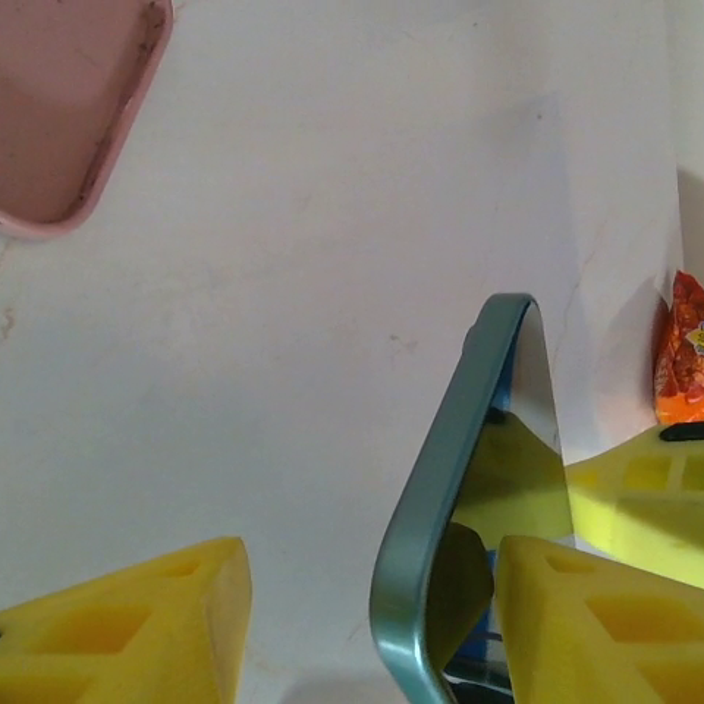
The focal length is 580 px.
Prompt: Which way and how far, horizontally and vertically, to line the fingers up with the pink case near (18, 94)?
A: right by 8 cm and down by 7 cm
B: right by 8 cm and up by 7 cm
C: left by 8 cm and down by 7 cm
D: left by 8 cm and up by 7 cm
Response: D: left by 8 cm and up by 7 cm

